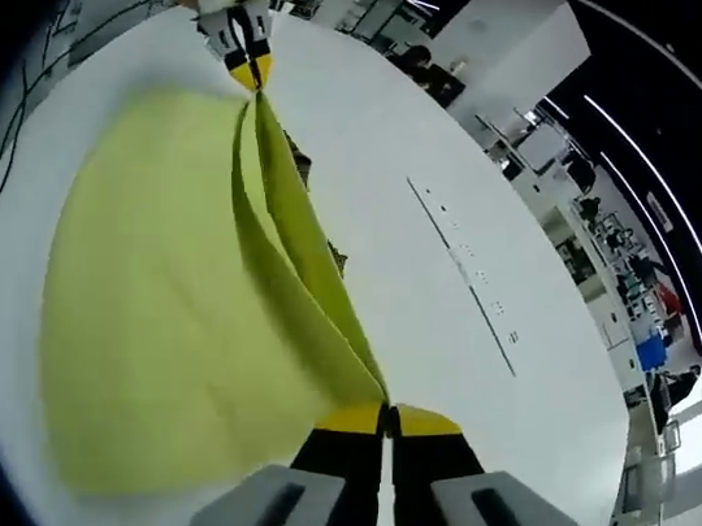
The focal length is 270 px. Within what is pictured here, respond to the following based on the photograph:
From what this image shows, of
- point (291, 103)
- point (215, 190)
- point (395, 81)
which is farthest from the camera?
point (395, 81)

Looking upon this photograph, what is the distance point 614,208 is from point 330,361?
653.1 cm

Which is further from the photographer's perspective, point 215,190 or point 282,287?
point 215,190

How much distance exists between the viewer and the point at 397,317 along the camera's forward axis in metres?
0.21

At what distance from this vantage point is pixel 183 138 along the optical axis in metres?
0.20

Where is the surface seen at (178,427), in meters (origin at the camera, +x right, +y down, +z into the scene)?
(-0.087, 0.077, 0.096)

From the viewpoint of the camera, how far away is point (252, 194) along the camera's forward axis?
20.3cm

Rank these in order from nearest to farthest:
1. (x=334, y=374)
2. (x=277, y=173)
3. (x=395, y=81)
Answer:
(x=334, y=374), (x=277, y=173), (x=395, y=81)

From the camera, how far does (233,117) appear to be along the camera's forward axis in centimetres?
25.1

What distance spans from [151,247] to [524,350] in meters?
0.39

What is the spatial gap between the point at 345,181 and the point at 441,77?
2.46 meters

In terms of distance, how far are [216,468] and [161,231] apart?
0.14 meters

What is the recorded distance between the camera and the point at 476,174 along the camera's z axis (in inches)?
23.64

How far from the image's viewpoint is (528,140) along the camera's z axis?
1720mm

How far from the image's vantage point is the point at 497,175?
0.74 m

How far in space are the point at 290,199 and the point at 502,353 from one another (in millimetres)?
264

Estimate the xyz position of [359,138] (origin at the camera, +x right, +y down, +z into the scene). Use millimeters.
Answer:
(9, -184, 375)

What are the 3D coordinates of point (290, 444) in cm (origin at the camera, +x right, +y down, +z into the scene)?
(-3.5, 9.4, 11.9)

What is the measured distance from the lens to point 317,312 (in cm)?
15.3

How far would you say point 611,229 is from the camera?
11.423 ft

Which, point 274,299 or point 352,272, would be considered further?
point 352,272

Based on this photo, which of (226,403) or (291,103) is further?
(291,103)

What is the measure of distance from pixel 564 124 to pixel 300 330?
6.29 metres
